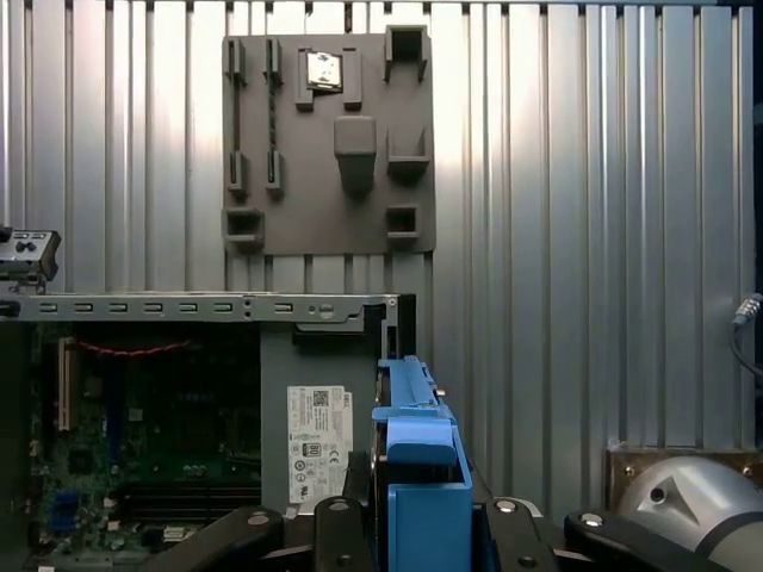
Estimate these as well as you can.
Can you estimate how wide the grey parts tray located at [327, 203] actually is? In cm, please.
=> 19.9
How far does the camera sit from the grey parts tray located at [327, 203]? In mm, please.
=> 462
